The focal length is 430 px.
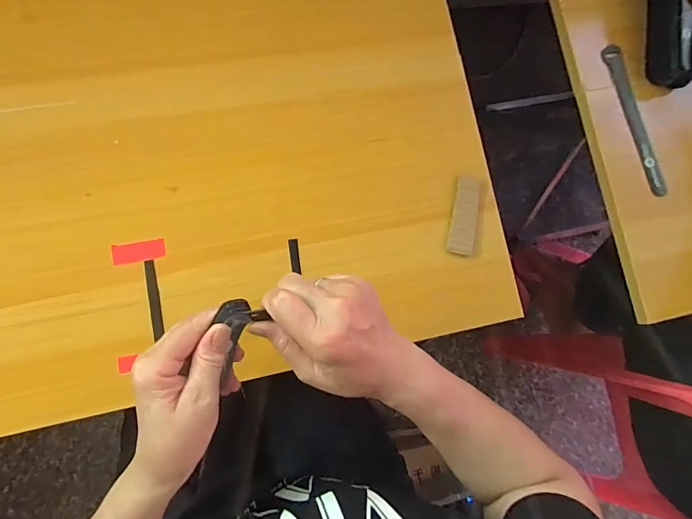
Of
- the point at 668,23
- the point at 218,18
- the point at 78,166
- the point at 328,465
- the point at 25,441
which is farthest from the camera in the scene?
the point at 25,441

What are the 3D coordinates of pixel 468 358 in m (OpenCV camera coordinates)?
(0.294, 0.243, 1.090)

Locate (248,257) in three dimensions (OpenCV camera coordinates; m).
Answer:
(-0.099, -0.002, 0.422)

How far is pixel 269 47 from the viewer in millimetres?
449

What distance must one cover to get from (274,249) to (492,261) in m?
0.233

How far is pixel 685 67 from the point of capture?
1.849ft

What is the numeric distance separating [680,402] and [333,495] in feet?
1.828

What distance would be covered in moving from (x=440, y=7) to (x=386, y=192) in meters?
0.215

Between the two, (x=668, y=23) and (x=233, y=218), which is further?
(x=668, y=23)

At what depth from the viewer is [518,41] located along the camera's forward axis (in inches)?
45.37

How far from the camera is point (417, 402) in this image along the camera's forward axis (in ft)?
1.113

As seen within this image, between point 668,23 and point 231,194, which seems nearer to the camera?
point 231,194

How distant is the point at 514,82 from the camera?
1182 millimetres

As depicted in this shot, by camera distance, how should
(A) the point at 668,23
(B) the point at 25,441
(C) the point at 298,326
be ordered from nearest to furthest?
1. (C) the point at 298,326
2. (A) the point at 668,23
3. (B) the point at 25,441

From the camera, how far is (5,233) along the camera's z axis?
1.168 feet

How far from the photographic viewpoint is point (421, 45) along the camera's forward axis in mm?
473

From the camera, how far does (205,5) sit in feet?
1.435

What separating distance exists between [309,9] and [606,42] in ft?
1.313

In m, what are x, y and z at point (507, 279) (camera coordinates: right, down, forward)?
(0.168, 0.021, 0.477)

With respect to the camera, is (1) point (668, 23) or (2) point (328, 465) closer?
(2) point (328, 465)

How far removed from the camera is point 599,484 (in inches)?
35.10

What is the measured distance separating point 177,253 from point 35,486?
31.22 inches

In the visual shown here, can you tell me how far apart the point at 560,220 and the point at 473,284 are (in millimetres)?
915
